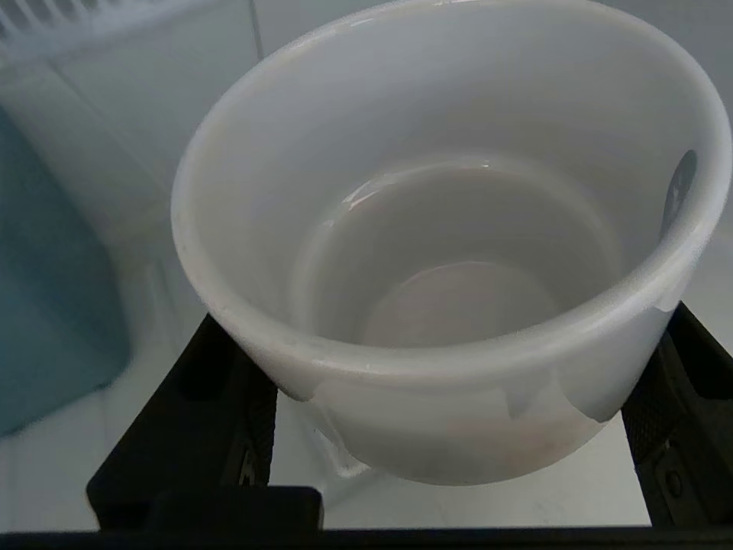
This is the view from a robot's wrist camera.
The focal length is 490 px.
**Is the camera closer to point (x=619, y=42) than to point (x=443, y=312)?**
Yes

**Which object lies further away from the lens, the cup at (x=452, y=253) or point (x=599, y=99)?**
cup at (x=452, y=253)

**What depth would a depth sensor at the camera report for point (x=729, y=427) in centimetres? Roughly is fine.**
6

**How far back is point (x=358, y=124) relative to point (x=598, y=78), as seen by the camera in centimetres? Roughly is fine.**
2

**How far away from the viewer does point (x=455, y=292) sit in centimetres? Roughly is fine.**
13

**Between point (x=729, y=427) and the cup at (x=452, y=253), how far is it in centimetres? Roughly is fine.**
7

